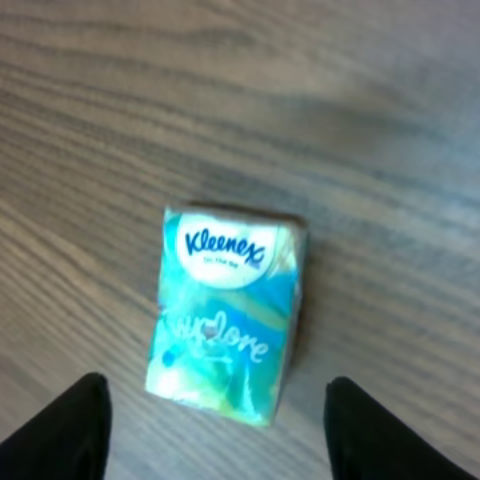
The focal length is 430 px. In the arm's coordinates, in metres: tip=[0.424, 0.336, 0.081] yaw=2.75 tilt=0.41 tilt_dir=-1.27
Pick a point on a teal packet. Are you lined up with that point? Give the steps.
Teal packet: at (230, 295)
Going straight down, the gripper lands at: (264, 326)
Error right in the picture ≈ -0.012 m
Error up in the picture ≈ 0.010 m
Picture right, in the arm's axes = (cos(yaw), sin(yaw)) = (cos(2.75), sin(2.75)) = (-0.924, 0.382)
Picture up, in the arm's axes = (-sin(yaw), cos(yaw)) = (-0.382, -0.924)
Move = error right * picture right + error up * picture up = -0.012 * (-0.924, 0.382) + 0.010 * (-0.382, -0.924) = (0.007, -0.014) m
Goal = tip + move = (0.424, 0.336) + (0.007, -0.014) = (0.431, 0.322) m
Distance to move = sqrt(0.007^2 + (-0.014)^2) = 0.016 m
Lined up (within 0.02 m)? 0.016 < 0.02, so yes
